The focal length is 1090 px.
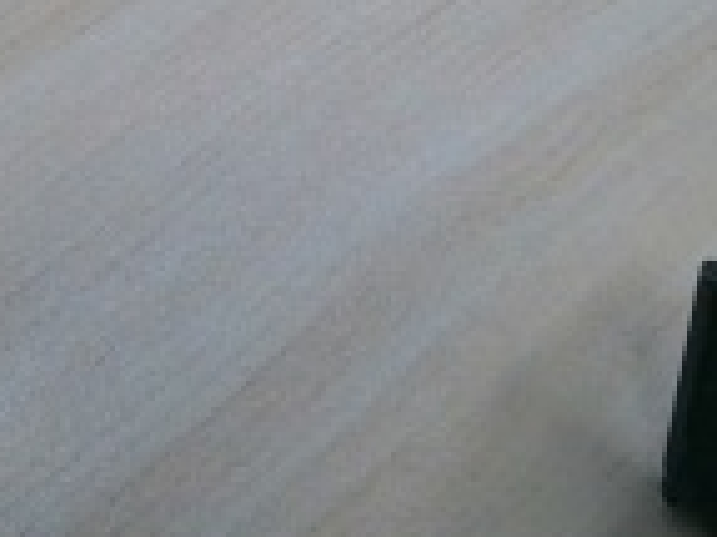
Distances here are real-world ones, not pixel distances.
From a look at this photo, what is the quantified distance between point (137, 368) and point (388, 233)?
3.2 centimetres

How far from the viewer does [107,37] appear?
128mm

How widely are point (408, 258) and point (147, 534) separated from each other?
41 millimetres

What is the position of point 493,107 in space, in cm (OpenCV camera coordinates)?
(1.5, -1.9, 13.3)

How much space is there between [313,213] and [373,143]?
0.012 meters

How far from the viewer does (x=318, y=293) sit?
118 millimetres

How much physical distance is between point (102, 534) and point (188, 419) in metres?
0.014

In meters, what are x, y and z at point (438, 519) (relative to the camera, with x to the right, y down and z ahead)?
(0.007, 0.025, 0.110)

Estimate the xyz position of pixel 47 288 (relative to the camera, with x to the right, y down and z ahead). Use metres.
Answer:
(-0.033, 0.002, 0.113)

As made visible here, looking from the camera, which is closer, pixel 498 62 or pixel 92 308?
pixel 92 308

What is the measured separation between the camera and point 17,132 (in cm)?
12.0

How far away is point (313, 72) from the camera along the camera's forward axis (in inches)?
5.14

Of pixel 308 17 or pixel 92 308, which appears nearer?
pixel 92 308

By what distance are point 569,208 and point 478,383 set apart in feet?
0.080

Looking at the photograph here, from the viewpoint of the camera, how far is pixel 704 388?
3.77 inches

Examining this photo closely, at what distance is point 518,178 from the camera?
129mm

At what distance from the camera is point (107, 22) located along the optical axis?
0.129 m

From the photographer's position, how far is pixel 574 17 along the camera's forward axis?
0.460ft

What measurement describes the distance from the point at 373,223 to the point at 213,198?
18 mm

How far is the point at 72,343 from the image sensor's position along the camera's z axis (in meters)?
0.111
